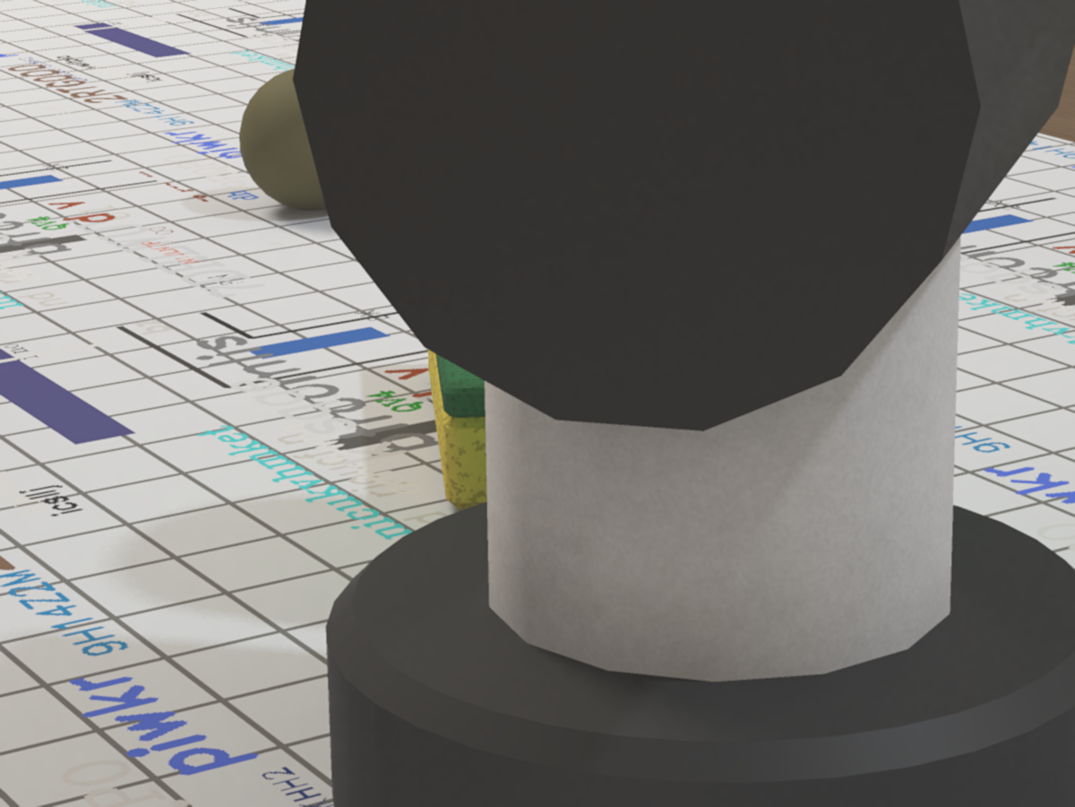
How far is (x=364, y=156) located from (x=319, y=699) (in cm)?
13.5

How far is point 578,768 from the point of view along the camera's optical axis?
0.38 meters

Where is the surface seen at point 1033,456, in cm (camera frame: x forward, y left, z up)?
(60.0, -10.2, -1.1)

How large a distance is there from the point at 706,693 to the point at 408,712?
0.135 ft

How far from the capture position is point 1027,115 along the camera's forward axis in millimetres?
404

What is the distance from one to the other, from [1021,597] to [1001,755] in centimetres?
4.4

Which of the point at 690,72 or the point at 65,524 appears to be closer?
the point at 690,72

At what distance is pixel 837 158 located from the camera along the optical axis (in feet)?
1.17

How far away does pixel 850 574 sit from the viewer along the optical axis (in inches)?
15.77

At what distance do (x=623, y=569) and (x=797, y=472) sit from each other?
28 mm

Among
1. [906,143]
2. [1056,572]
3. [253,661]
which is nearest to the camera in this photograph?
[906,143]

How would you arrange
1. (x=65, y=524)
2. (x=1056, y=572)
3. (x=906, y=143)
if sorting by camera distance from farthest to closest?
(x=65, y=524) > (x=1056, y=572) > (x=906, y=143)

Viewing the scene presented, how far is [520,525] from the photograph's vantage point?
0.41 metres

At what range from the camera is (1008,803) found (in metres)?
0.39

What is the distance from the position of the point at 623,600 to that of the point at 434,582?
0.153ft

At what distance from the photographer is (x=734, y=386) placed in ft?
1.22

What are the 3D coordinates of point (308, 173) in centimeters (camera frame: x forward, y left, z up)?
(79.6, 6.3, 6.3)

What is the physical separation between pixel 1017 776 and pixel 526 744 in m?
0.07

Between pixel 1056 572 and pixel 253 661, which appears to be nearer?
pixel 1056 572

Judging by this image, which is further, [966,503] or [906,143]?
[966,503]

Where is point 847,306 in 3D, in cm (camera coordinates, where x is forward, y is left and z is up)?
(36.3, -3.9, 1.2)

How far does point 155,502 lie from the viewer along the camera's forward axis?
22.87 inches

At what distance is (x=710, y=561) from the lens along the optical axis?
39.5 centimetres
